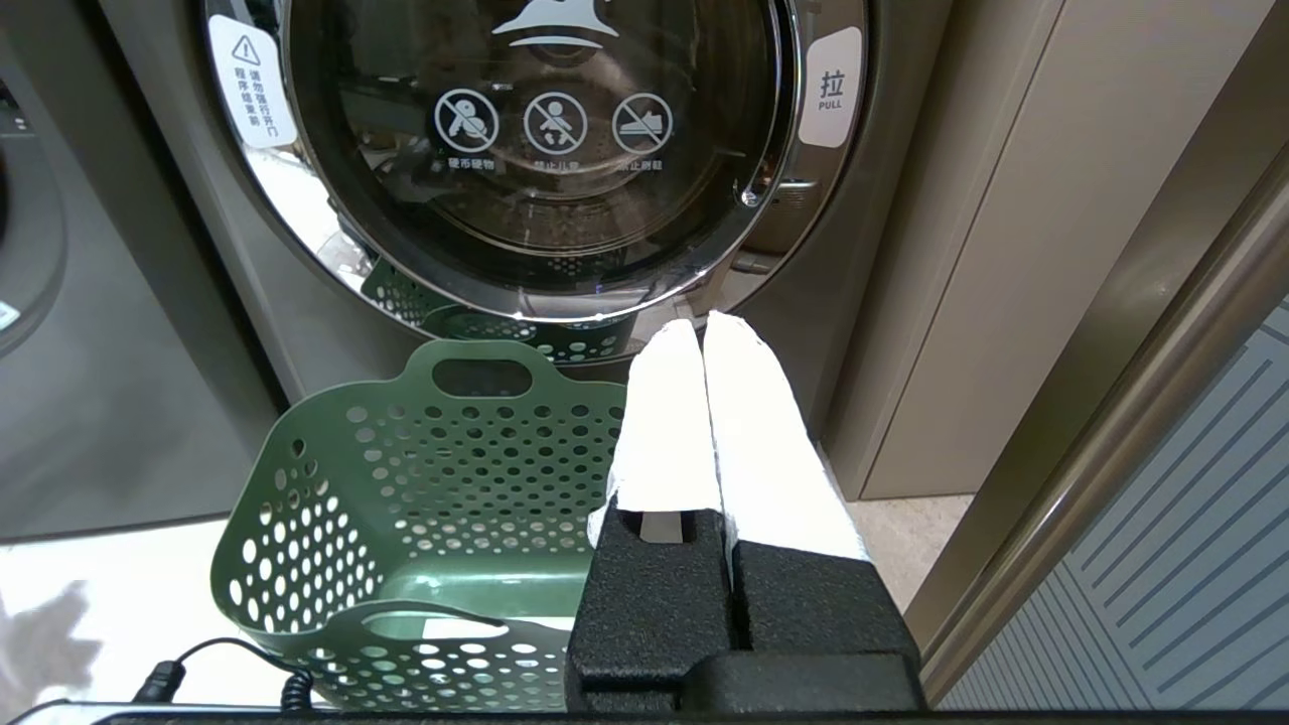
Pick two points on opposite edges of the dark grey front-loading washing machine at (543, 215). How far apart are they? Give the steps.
Actual size ≈ 65.7 cm
Endpoints: (205, 215), (885, 215)
Size in the image = 885 - 205 = 680 px
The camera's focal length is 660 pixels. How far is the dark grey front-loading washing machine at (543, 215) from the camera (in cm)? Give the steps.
Distance = focal length * actual size / size in the image = 660 * 65.7 / 680 = 63.8 cm
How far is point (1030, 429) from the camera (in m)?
0.417
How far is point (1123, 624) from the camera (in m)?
0.357
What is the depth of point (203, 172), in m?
0.568
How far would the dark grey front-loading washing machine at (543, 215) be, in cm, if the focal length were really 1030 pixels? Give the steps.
Distance = focal length * actual size / size in the image = 1030 * 65.7 / 680 = 99.5 cm
